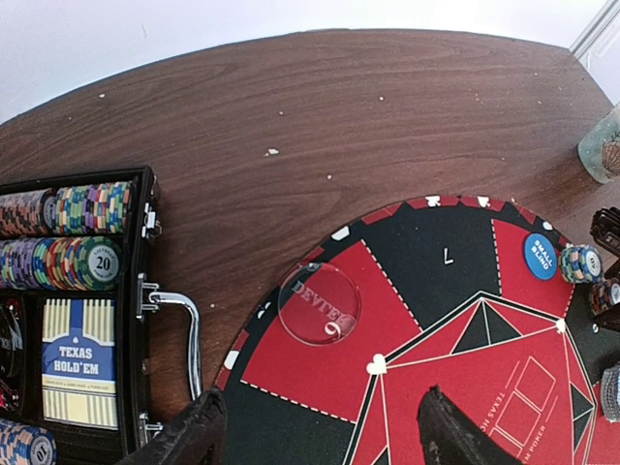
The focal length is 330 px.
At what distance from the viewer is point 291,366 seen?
0.219 meters

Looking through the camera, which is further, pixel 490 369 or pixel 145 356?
pixel 490 369

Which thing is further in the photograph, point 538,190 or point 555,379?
point 538,190

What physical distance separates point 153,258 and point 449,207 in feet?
0.850

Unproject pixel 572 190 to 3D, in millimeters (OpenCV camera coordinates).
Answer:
(326, -68, 331)

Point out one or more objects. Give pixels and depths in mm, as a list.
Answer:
- dealer button (319, 303): 233 mm

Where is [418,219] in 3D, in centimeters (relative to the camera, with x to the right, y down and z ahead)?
(8.6, -2.0, 27.5)

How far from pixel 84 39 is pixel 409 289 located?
415 millimetres

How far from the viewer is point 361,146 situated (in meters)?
0.296

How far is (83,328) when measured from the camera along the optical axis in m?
0.183

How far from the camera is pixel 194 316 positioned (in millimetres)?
214

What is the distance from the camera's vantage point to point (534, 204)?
1.015 ft

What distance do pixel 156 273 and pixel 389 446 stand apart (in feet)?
0.719

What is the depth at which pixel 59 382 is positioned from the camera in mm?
166

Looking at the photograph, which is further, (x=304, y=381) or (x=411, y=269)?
(x=411, y=269)

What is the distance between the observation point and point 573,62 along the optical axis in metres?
0.488

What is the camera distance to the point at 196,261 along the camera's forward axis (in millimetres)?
237

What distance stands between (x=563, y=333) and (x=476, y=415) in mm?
133
